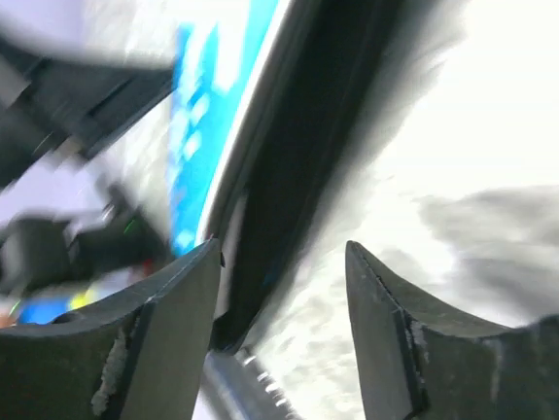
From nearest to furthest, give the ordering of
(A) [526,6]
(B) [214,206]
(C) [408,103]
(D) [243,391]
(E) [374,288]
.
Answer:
1. (E) [374,288]
2. (A) [526,6]
3. (C) [408,103]
4. (B) [214,206]
5. (D) [243,391]

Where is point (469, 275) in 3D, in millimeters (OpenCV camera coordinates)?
(80, 28, 158)

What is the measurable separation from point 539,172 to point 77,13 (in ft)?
2.018

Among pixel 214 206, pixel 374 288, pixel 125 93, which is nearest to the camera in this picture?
pixel 374 288

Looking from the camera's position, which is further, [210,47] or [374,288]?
[210,47]

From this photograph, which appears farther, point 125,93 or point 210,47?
point 125,93

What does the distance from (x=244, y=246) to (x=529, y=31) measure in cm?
20.0

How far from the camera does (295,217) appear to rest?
232 millimetres

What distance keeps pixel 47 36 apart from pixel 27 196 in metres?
0.274

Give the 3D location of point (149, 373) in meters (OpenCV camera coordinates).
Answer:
(-0.028, 0.035, 0.082)

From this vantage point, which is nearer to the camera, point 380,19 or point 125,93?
point 380,19

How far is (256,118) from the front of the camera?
0.173 m

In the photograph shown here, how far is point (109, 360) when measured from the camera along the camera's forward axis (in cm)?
6.5

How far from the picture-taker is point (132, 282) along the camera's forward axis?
0.479 meters

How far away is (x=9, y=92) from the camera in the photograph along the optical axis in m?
0.224

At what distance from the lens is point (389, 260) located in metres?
0.190

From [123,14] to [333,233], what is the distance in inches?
13.91

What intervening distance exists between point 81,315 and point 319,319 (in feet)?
0.596

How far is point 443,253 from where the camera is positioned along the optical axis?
165mm

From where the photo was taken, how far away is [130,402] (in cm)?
7.3

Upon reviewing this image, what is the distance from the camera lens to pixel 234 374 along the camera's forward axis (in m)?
0.341

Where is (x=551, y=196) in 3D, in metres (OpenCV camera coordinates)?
(0.095, -0.005, 0.129)

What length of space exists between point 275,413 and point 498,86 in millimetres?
275
